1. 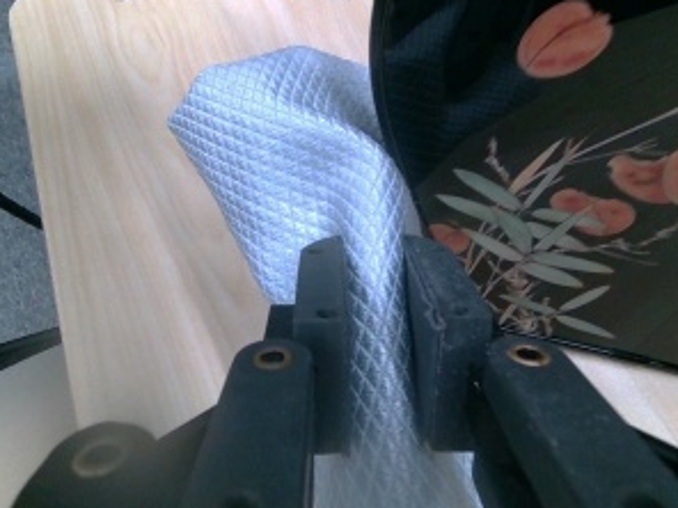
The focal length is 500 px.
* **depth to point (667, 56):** 3.6 inches.
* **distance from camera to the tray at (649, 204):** 4.6 inches.
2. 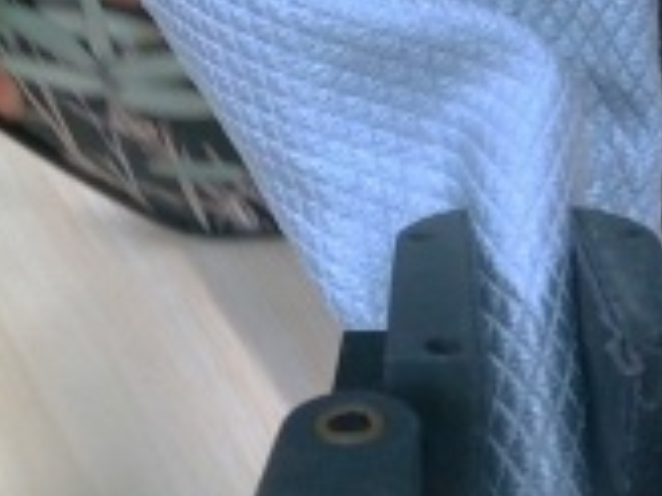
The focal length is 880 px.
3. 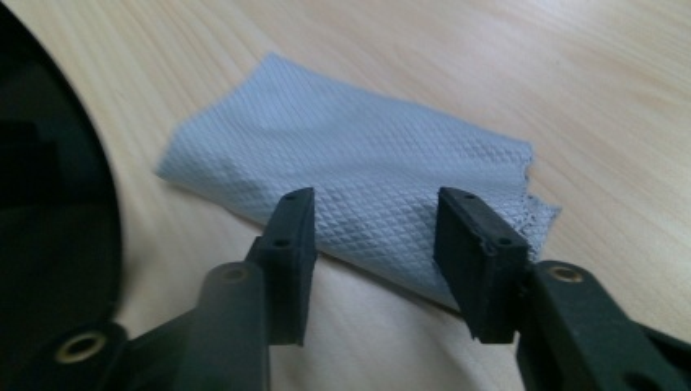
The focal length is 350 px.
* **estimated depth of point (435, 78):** 6.6 inches.
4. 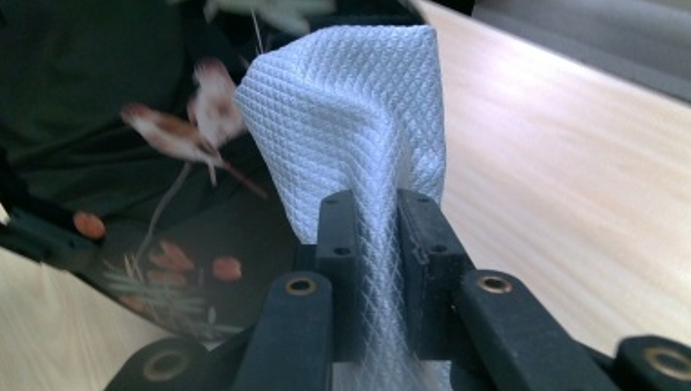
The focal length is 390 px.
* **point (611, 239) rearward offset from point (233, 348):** 8.7 inches.
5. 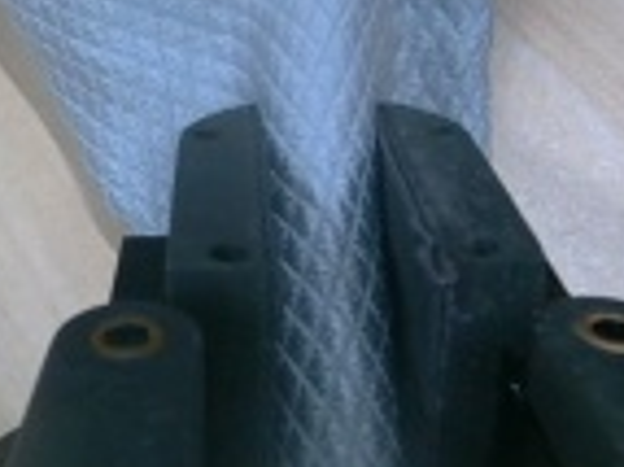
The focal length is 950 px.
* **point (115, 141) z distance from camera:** 4.1 inches.
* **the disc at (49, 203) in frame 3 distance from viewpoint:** 5.4 inches.
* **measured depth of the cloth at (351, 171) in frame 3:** 4.7 inches.
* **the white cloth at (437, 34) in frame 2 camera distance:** 4.0 inches.
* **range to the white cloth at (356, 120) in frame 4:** 4.3 inches.
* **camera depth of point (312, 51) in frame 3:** 7.0 inches.
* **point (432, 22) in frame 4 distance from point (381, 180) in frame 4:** 18.0 inches.
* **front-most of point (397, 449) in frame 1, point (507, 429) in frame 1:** Point (507, 429) in frame 1.
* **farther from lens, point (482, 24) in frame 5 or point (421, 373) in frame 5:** Point (482, 24) in frame 5.
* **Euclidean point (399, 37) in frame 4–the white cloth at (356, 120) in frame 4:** 1.0 inches.
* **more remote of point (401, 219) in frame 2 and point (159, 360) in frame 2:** Point (159, 360) in frame 2.
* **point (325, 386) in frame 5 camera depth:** 3.4 inches.
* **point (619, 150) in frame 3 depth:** 5.8 inches.
